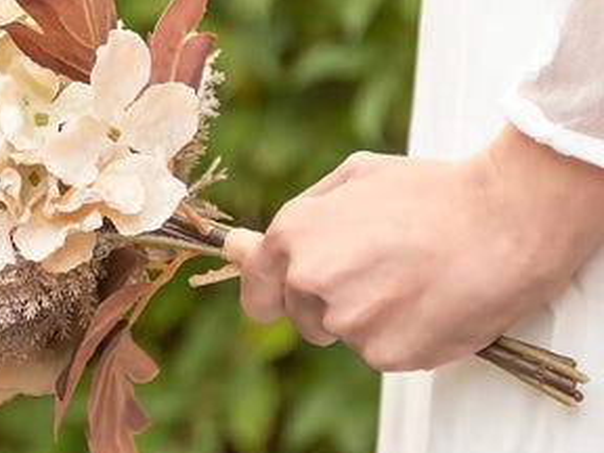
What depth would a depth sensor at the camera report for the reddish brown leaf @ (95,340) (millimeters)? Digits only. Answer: 877
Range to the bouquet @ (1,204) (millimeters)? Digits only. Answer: 851
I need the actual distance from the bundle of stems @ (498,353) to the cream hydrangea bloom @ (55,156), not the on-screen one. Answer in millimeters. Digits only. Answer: 175
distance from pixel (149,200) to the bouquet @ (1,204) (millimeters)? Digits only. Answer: 54
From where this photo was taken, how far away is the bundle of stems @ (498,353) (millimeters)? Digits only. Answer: 843
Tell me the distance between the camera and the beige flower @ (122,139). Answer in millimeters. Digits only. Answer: 858
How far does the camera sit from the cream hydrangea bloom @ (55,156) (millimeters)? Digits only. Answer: 839
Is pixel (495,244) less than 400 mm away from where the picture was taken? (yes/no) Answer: No
